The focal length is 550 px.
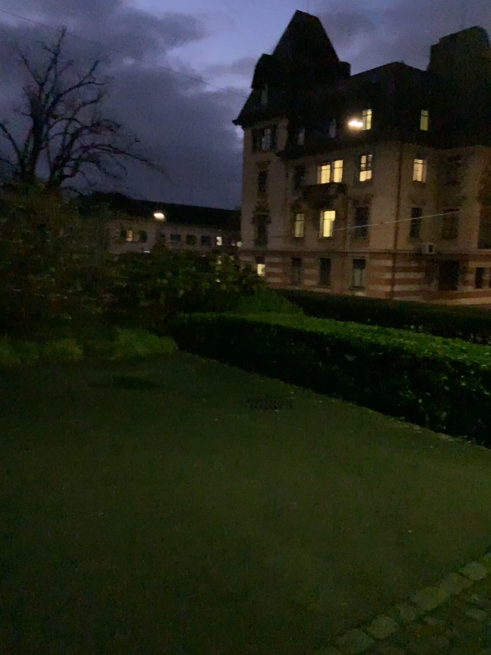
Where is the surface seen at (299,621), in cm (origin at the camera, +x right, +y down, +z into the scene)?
(24, 132, 239)

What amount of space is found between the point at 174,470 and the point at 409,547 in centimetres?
175

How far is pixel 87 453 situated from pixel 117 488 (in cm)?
75

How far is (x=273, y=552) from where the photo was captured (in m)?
2.94

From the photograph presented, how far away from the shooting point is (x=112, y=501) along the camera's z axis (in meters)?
3.46

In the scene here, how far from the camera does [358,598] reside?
2564 millimetres

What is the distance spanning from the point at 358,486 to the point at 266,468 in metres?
0.71

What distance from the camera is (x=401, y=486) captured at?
391 cm

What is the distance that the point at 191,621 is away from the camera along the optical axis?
7.70 feet

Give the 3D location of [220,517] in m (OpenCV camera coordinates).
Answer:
(-0.15, 1.20, 3.33)

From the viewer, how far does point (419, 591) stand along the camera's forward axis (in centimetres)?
264

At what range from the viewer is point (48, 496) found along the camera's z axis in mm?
3492

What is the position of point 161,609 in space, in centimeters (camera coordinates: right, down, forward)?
(-37, 128, 243)

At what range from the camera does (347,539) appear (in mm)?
3111

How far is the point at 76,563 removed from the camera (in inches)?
109
